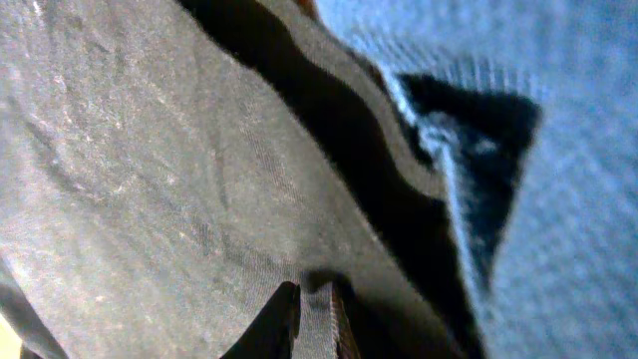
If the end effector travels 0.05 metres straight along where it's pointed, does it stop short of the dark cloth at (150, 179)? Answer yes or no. no
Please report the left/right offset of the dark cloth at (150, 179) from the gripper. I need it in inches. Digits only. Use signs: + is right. -2.5
